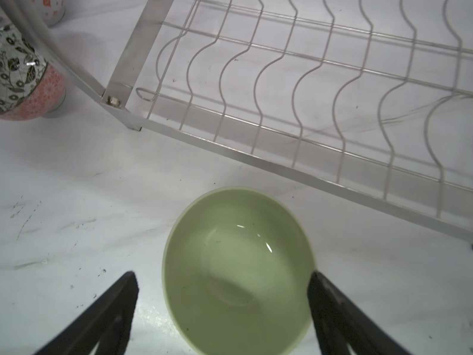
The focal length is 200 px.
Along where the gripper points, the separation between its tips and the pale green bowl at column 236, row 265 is 79 millimeters.
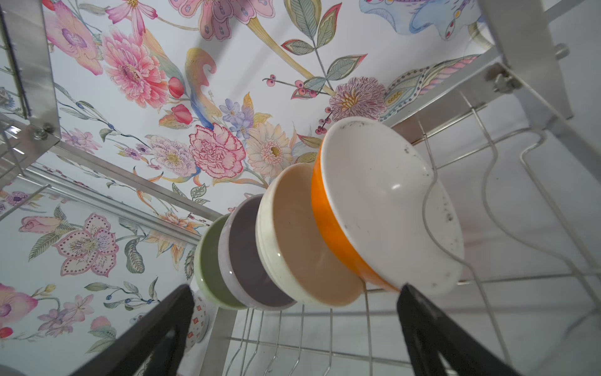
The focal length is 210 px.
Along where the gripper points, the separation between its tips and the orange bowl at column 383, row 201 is 75 millimeters.
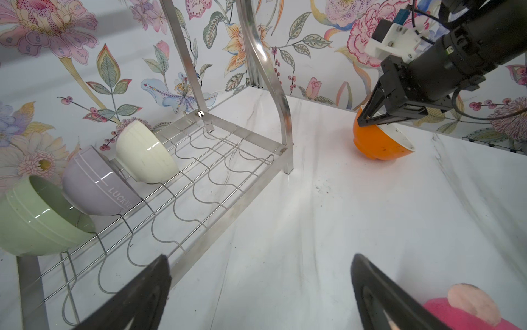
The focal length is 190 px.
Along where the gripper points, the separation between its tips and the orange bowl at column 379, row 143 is 235 millimeters.
